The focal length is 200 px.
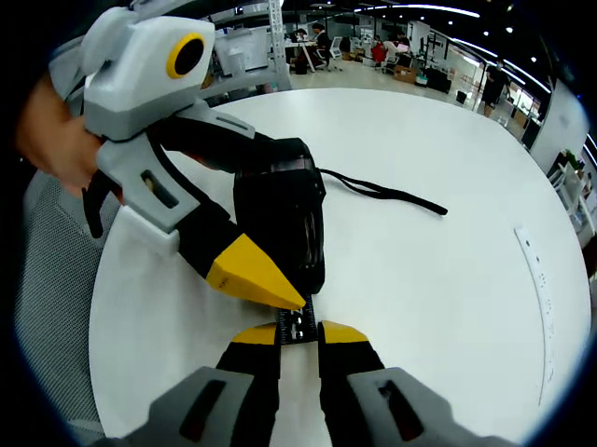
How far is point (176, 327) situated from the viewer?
123mm

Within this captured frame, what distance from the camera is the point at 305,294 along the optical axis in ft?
0.399

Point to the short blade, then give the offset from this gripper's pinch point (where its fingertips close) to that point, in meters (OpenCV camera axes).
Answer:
(298,323), offset (-0.006, -0.004, -0.014)

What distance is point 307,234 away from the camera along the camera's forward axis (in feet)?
0.307

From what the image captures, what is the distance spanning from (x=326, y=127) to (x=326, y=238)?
19.2 cm

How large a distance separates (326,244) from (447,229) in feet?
0.406

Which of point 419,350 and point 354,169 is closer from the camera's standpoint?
point 419,350

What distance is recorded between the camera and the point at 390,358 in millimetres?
105

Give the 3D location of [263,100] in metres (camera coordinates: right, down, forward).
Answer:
(-0.083, -0.284, 0.356)

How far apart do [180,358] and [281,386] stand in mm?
82

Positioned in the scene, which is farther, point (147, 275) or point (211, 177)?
point (211, 177)

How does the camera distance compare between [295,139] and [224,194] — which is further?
[224,194]

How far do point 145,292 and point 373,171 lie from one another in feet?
0.886

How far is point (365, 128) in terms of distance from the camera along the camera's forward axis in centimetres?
25.8

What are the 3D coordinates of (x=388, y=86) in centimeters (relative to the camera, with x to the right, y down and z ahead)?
(148.9, -247.6, 246.5)

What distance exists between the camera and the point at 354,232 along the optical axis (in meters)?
0.162

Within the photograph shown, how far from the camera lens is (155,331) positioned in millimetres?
119

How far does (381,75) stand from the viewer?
9.482 ft
